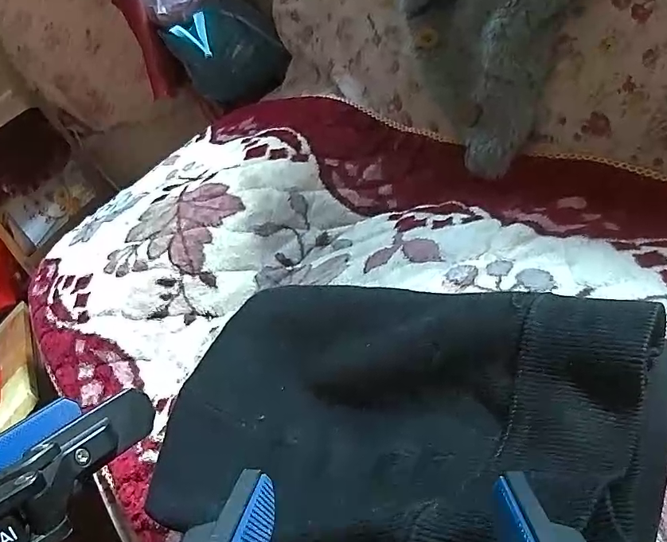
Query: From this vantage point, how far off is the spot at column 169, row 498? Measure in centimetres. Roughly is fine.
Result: 20 cm
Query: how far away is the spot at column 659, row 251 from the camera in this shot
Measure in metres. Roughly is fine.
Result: 0.28 m
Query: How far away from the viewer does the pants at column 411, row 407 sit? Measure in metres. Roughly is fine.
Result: 0.19 m
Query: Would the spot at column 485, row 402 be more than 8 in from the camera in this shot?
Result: no
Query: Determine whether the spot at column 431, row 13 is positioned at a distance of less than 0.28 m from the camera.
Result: no
